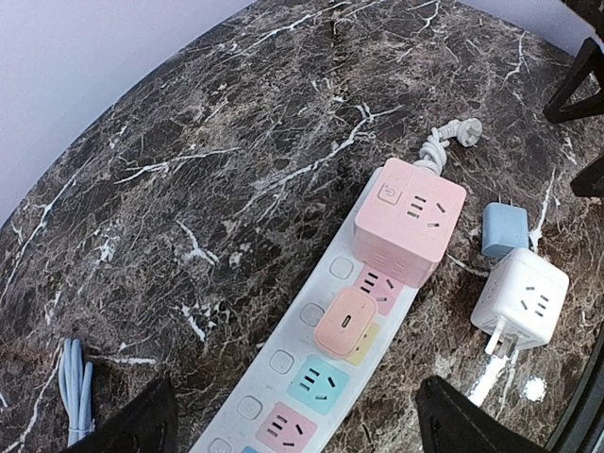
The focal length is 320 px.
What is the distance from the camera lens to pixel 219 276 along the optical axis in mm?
289

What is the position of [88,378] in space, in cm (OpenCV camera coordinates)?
(-18.9, 13.9, 23.3)

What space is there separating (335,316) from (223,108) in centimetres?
31.3

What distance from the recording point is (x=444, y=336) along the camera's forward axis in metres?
0.23

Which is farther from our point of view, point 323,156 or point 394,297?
point 323,156

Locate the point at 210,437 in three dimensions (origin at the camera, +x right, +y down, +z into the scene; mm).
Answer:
(-61, 155, 199)

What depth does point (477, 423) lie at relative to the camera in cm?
6.0

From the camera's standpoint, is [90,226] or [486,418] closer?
[486,418]

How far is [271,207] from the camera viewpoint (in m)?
0.31

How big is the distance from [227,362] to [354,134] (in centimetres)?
26.0

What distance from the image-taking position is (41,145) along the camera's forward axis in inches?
16.12

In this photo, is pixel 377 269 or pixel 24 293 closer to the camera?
pixel 377 269

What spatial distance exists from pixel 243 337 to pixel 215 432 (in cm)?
8.5

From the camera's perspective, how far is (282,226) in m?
0.30

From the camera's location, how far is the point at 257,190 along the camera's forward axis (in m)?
0.32

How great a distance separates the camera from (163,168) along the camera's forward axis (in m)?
0.36

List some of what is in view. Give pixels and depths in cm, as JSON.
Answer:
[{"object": "long white power strip", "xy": [283, 377], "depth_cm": 21.4}, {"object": "pink cube adapter", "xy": [411, 222], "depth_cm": 18.8}]

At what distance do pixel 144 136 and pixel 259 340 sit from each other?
1.016ft
